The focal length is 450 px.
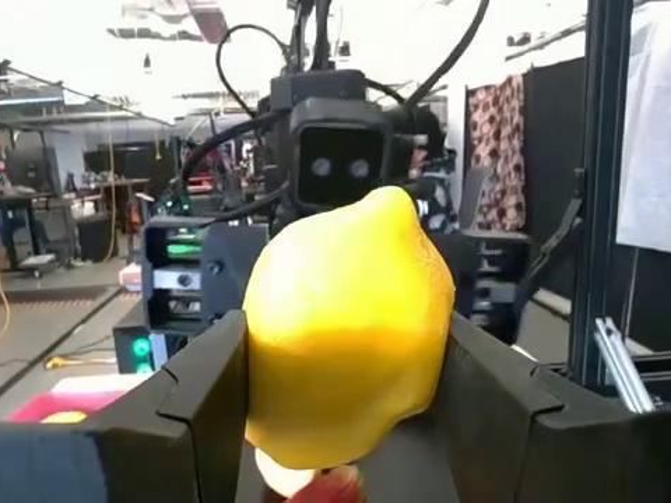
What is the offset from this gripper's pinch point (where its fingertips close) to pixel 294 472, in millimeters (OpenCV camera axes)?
(-40, 191, 316)

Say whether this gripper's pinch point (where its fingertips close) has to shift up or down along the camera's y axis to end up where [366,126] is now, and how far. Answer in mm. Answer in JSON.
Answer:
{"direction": "up", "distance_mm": 77}

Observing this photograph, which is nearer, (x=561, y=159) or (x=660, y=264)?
(x=660, y=264)

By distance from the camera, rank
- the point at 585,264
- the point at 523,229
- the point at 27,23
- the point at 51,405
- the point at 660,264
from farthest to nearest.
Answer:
the point at 27,23
the point at 523,229
the point at 660,264
the point at 585,264
the point at 51,405

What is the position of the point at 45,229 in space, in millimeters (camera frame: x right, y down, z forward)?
(-3399, -255, 5007)

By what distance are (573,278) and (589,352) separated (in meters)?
0.10

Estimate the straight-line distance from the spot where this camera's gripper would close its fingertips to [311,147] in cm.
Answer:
12.1

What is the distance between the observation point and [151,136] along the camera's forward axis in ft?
16.75

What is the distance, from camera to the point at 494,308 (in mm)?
225

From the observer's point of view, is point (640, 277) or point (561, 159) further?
point (561, 159)

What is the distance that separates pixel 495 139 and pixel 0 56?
185.84 inches

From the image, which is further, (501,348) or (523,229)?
(523,229)

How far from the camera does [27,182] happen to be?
4.89 m

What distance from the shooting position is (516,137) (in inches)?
141.41

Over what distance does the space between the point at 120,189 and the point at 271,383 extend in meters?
5.72

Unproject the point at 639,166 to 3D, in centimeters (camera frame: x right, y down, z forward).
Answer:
(151.5, -42.3, 239.0)

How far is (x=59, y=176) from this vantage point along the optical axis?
5.01 m

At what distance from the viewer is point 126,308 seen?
12.303ft

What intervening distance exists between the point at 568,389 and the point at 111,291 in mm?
4725

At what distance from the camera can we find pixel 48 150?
491.3cm

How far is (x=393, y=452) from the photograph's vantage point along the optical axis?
1.661 feet

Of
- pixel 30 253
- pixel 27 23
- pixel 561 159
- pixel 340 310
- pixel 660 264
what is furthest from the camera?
pixel 30 253

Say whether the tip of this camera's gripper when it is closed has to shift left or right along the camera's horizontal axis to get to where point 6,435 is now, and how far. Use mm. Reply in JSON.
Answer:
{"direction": "left", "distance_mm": 28}

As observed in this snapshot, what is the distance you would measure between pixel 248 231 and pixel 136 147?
5.56m

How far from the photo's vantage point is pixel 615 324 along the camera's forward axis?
23.15 inches

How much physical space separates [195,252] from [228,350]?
12.2cm

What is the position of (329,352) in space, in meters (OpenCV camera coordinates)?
(-0.001, 0.019, 0.087)
